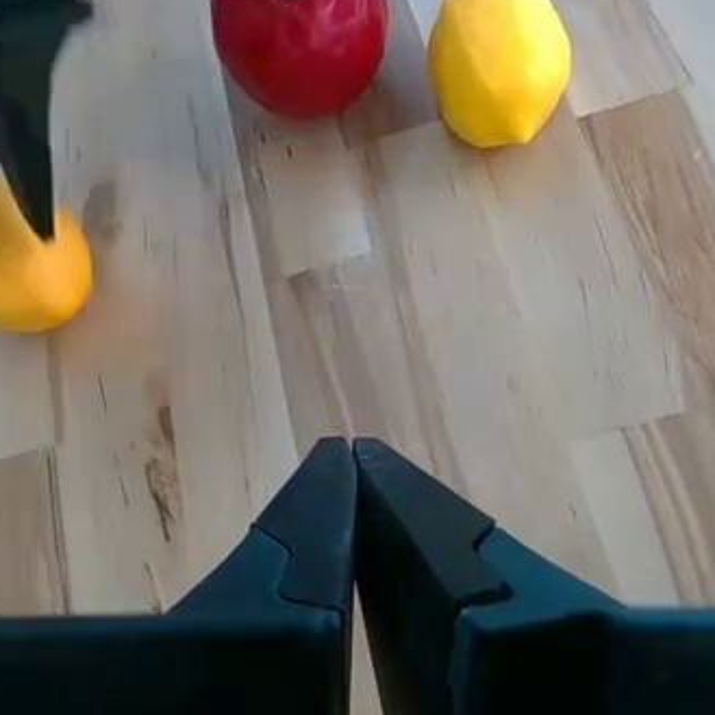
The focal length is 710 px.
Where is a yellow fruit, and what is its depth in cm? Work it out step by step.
Location: (500, 40)
Edge pixels: (429, 58), (570, 58)
Span in the image = 570 - 429 = 141 px
Actual span ~ 4.8 cm
Depth = focal length * actual span / span in the image = 710 * 4.8 / 141 = 24.2 cm
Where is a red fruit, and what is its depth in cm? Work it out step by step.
Location: (303, 16)
Edge pixels: (216, 36), (385, 36)
Span in the image = 385 - 216 = 169 px
Actual span ~ 6.2 cm
Depth = focal length * actual span / span in the image = 710 * 6.2 / 169 = 26.0 cm
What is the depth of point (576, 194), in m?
0.26
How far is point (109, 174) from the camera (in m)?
0.31
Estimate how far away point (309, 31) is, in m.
0.24
